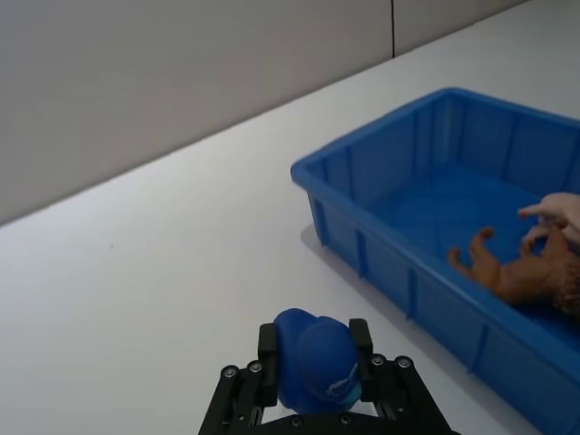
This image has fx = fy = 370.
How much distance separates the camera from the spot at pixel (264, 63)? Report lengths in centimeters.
50.4 centimeters
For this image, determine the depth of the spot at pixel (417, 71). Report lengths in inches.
21.3 inches
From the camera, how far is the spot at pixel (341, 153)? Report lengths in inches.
11.0 inches
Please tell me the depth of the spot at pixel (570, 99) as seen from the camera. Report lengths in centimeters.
40.7 centimeters
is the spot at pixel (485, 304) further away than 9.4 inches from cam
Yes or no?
no
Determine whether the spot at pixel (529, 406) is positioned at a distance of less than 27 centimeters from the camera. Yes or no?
yes
